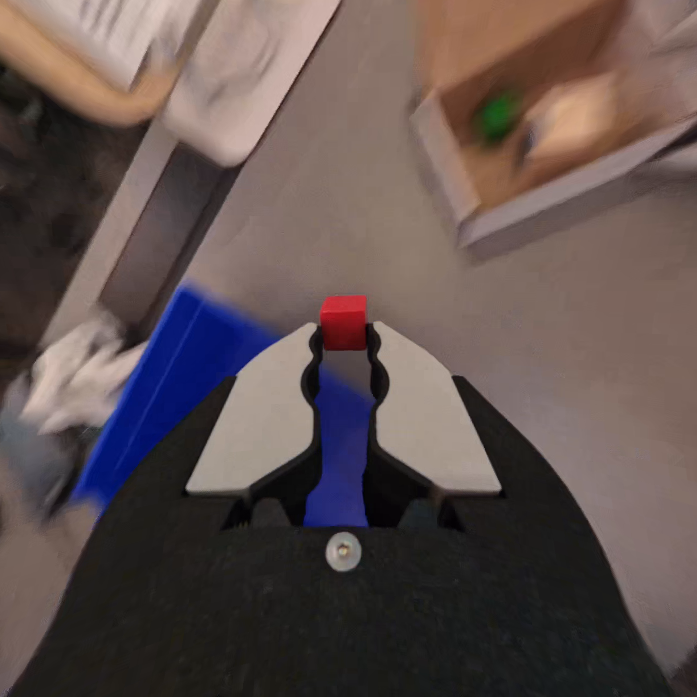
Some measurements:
Operator: Please compare the crumpled white cloth near <75, 377> and the open mailer box near <565, 181> and say which is nearer to the camera. Reply in plain English.
Robot: The open mailer box is in front.
Operator: What's the distance between the crumpled white cloth near <75, 377> and the blue bin near <181, 377>? Reply in plain English.
Robot: Somewhere around 163 mm.
Operator: Can you tell how far the blue bin near <181, 377> is from the camera? Reply in plain English.
Robot: I'd say 287 mm.
